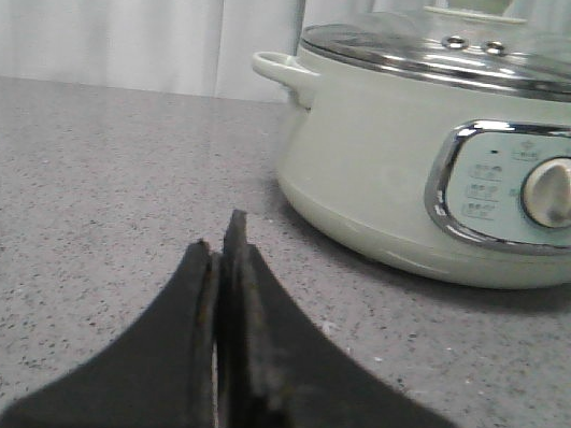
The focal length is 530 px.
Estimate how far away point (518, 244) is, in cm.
29.3
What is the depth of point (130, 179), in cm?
45.3
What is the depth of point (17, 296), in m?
0.281
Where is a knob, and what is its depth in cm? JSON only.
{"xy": [545, 193], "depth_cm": 27.9}
